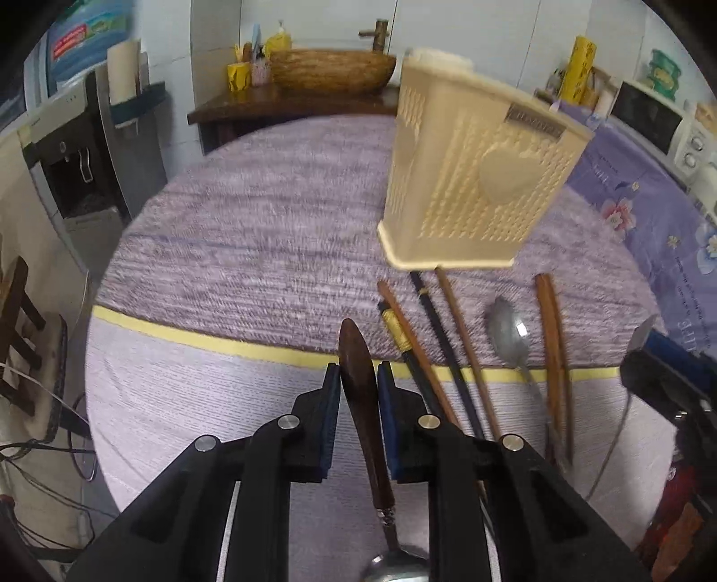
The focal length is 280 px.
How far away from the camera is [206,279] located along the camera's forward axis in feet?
0.636

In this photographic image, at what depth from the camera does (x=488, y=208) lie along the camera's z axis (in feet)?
0.581

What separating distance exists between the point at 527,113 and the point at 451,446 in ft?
0.571

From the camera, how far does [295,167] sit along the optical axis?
1.000 feet

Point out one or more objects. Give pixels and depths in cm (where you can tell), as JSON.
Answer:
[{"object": "microwave", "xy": [650, 117]}, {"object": "spoon", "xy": [359, 381], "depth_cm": 11.6}]

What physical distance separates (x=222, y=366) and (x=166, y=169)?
93.6 centimetres

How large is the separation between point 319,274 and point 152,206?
235 mm

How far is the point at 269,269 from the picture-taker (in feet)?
0.674

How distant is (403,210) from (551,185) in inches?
4.84

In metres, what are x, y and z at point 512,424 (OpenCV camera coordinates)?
(0.103, 0.084, 0.150)

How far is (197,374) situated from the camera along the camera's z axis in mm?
150

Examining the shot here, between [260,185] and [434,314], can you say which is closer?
[434,314]

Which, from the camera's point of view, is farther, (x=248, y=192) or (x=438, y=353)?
(x=248, y=192)

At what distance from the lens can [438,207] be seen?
0.175 metres

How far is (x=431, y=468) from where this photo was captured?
6.4 cm

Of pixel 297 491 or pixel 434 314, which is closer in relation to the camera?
pixel 297 491

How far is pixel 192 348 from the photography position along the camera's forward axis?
15.9cm

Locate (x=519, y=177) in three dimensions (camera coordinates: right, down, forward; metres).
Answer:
(0.111, -0.085, 0.153)
